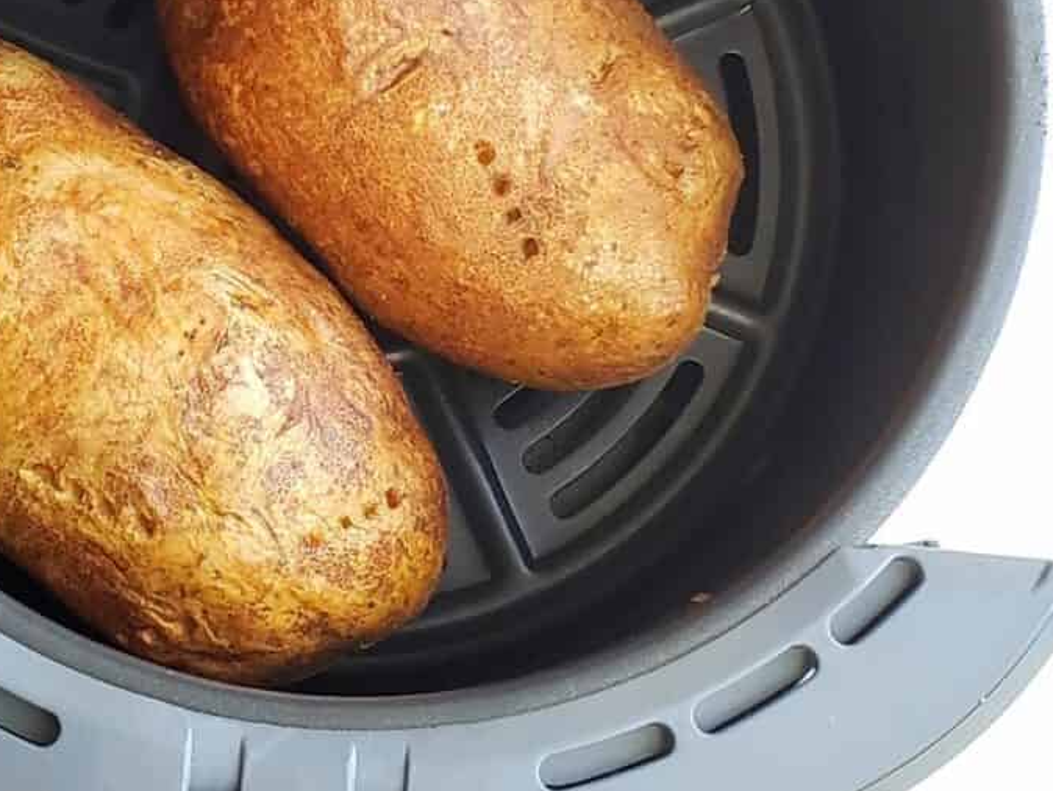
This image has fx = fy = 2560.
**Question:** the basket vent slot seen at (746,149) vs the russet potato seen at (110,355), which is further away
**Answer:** basket vent slot

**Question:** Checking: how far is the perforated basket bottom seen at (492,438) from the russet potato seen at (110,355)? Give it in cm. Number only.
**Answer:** 9.5

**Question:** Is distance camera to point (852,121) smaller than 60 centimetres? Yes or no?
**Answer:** Yes.

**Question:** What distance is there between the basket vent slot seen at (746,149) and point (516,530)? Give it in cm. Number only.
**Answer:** 8.5

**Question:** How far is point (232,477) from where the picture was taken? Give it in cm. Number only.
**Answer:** 40.7

